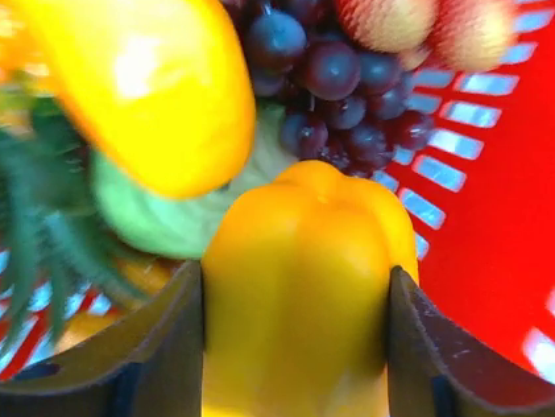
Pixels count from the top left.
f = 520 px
[INFO] farther of the spot at (92,136) and the spot at (360,85): The spot at (360,85).
[INFO] farther of the spot at (187,213) and the spot at (161,106): The spot at (187,213).
[INFO] farther of the spot at (340,264) and the spot at (73,61): The spot at (73,61).
[INFO] camera range to the spot at (187,173): 7 inches.
[INFO] est. distance the spot at (187,213) to the spot at (161,106): 3 inches.
[INFO] distance between the spot at (73,61) and the spot at (187,173): 2 inches.
[INFO] distance from the spot at (360,85) to the spot at (340,264): 4 inches.
